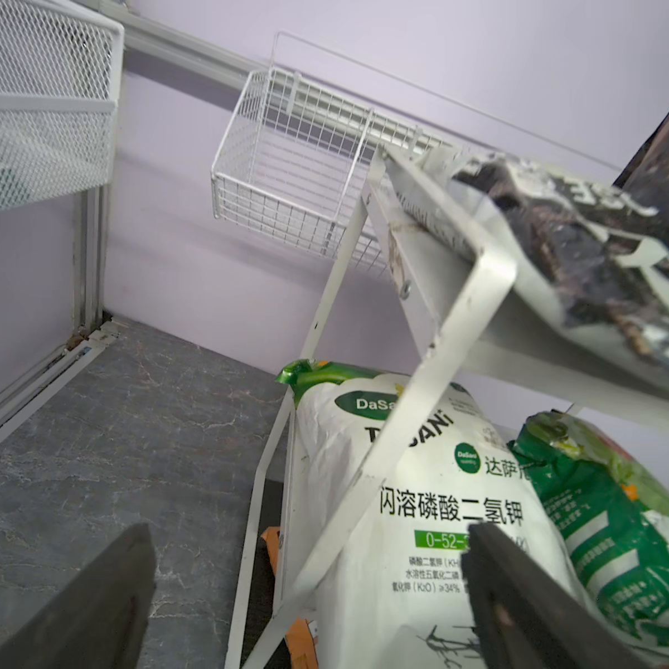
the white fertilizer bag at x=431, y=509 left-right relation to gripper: right
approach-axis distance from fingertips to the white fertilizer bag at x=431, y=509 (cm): 9.1
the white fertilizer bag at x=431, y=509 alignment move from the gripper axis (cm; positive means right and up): 7.4, -10.0
